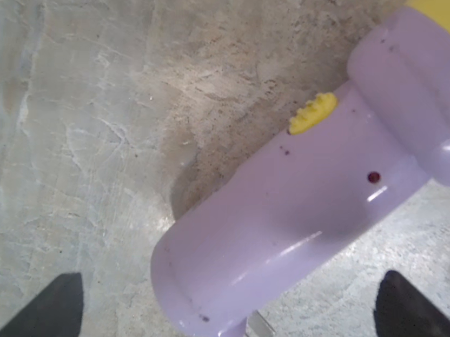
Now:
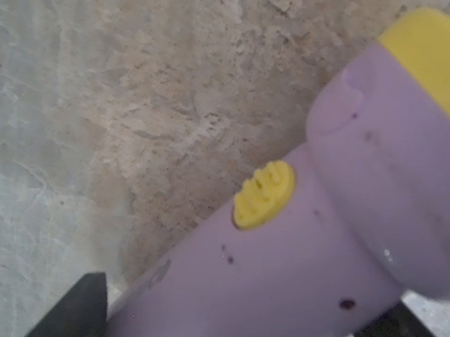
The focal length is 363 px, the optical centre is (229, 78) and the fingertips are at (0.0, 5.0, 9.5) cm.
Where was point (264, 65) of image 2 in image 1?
[315, 42]
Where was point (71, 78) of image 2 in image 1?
[157, 48]
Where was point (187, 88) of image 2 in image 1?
[253, 59]
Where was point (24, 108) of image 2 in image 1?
[114, 72]
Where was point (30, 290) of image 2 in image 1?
[96, 237]
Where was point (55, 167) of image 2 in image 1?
[134, 124]
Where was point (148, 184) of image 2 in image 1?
[212, 139]
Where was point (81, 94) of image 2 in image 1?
[165, 61]
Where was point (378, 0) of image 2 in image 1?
out of view
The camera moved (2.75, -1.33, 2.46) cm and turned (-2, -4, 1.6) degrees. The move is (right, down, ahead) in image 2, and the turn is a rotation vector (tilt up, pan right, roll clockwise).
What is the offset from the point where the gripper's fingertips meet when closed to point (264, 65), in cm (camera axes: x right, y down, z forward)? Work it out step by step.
In image 1: (315, 42)
Lens distortion: small
Corrected for the turn = (315, 42) rotated by (2, 4, -1.6) degrees = (341, 26)
Disparity in x = 341 − 264 = 77 px
Pixels from centre = 341 − 229 = 112 px
Depth = (focal length × move right − pixels from centre × move ahead) / disparity = (363 × 2.75 − 112 × 2.46) / 77 = (998.25 − 275.52) / 77 = 722.73 / 77 = 9.4 cm
Right of the camera = (x − centre x) × depth / focal length = (264 − 229) × 9.4 / 363 = 0.9 cm
Down from the camera = (y − centre y) × depth / focal length = (65 − 78) × 9.4 / 363 = -0.3 cm
From the fingertips = (right, down, depth) − fingertips = (0.9, -0.3, 9.4) − (0.0, 5.0, 9.5) = (0.9, -5.3, -0.1) cm
Would the fingertips close on that exact spot? no
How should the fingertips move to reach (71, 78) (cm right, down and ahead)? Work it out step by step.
In image 1: (157, 48)
Lens distortion: small
Corrected for the turn = (157, 48) rotated by (2, 4, -1.6) degrees = (182, 37)
Disparity in x = 182 − 71 = 111 px
Pixels from centre = 182 − 229 = -47 px
Depth = (focal length × move right − pixels from centre × move ahead) / disparity = (363 × 2.75 − (-47) × 2.46) / 111 = (998.25 − (-115.62)) / 111 = 1113.87 / 111 = 10.0 cm
Right of the camera = (x − centre x) × depth / focal length = (71 − 229) × 10.0 / 363 = -4.4 cm
Down from the camera = (y − centre y) × depth / focal length = (78 − 78) × 10.0 / 363 = 0.0 cm
From the fingertips = (right, down, depth) − fingertips = (-4.4, 0.0, 10.0) − (0.0, 5.0, 9.5) = (-4.4, -5.0, 0.5) cm
Would the fingertips close on that exact spot? no
